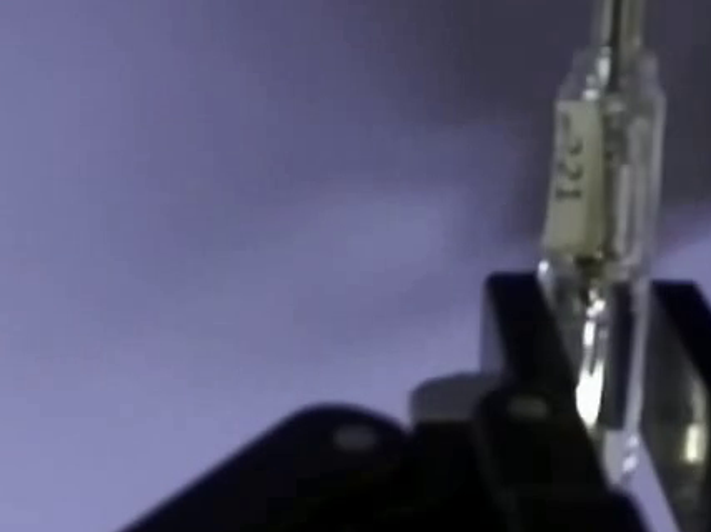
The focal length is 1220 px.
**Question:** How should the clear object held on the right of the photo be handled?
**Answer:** Grip it gently but steadily, since it may be fragile and could crack if squeezed too hard.

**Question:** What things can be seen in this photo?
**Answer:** There is a clear, slim object with a small printed label inside, some dark gripper parts, and a plain blurry surface behind them.

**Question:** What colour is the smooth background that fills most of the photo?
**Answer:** It is a bluish purple.

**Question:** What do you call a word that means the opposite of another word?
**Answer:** An antonym

**Question:** What's the camera's distance to the spot seen at (22,54)? (Unit: cm) Tell me briefly.
**Answer:** It's 18.8 cm away.

**Question:** What's farther from the viewpoint: pixel (536,501) or pixel (154,220)? Tell me briefly.
**Answer:** Pixel (154,220), I'd say.

